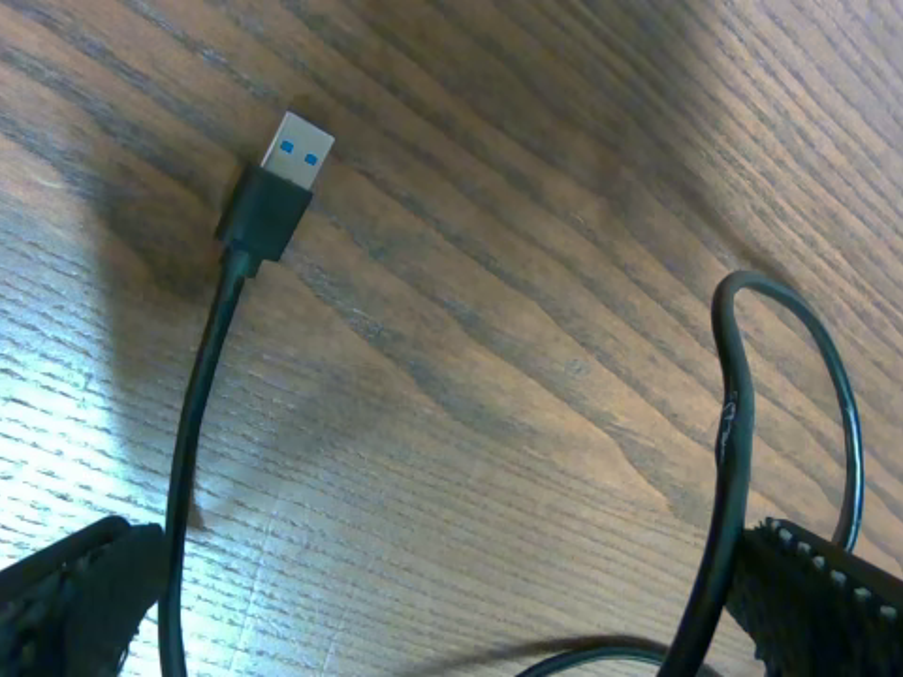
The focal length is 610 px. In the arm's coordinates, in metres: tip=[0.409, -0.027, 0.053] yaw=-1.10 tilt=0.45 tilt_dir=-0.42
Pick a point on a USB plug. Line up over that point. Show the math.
USB plug: at (269, 198)
Spot straight below the gripper: (355, 432)
Gap right in the image ≈ -0.020 m
Gap up in the image ≈ 0.056 m
Image right, in the arm's axes = (cos(yaw), sin(yaw)) = (cos(-1.10), sin(-1.10)) = (0.454, -0.891)
Image up, in the arm's axes = (-sin(yaw), cos(yaw)) = (0.891, 0.454)
Move = gap right × image right + gap up × image up = -0.020 × (0.454, -0.891) + 0.056 × (0.891, 0.454) = (0.041, 0.043) m
Target = tip + move = (0.409, -0.027) + (0.041, 0.043) = (0.450, 0.016) m
Distance to move = √(0.041² + 0.043²) = 0.059 m
Lined up before moving (within 0.02 m)? 0.059 ≥ 0.02, so no
